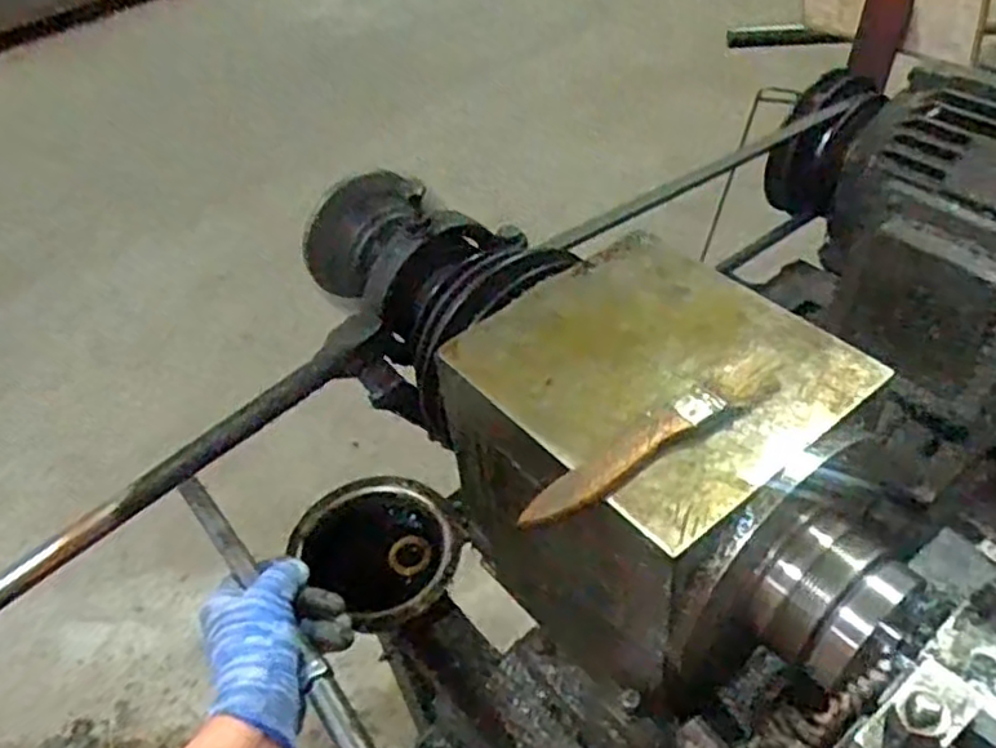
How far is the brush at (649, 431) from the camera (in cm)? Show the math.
Edge pixels: (516, 522), (780, 363)
Actual size across the line of sight ≈ 14.1 cm
Apparent size = sqrt((780 - 516)^2 + (522 - 363)^2) = 308 px
Focal length ≈ 820 px
Distance from the camera = focal length * actual size / apparent size = 820 * 14.1 / 308 = 37.5 cm
